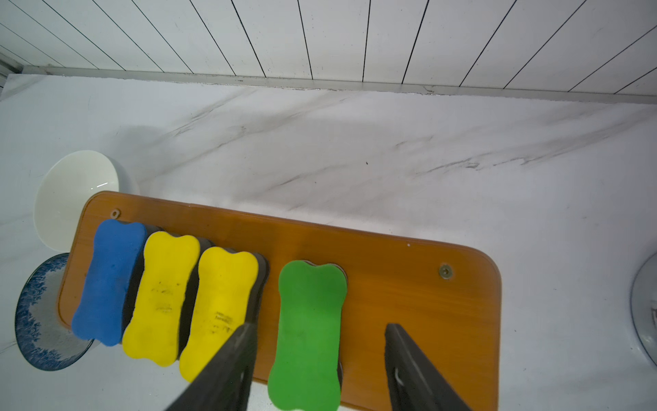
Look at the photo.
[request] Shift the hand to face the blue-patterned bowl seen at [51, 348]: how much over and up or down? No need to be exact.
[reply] Left: 32 cm, down: 18 cm
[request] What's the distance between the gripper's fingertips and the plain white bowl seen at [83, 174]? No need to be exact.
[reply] Around 39 cm
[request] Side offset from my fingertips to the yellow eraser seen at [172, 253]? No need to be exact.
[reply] Left: 9 cm
